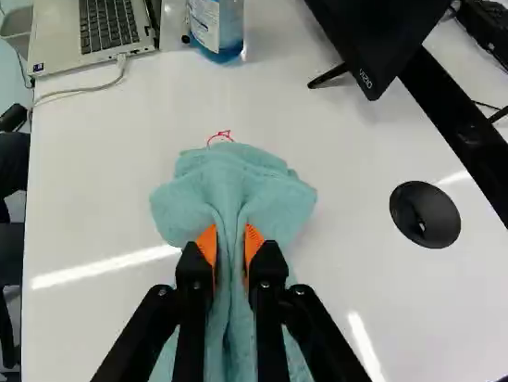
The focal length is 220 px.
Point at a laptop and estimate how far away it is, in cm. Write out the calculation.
Pixel: (96, 15)
Opposite edges: (31, 31), (160, 1)
Size in pixels = sqrt((160 - 31)^2 + (31 - 1)^2) = 132 px
Physical size ≈ 25.3 cm
Depth = focal length * physical size / size in pixels = 220 * 25.3 / 132 = 42.2 cm
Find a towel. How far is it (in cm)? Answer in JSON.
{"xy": [229, 184], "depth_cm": 20.8}
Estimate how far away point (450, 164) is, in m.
0.309
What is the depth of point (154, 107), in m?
0.351
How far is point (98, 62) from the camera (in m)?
0.379
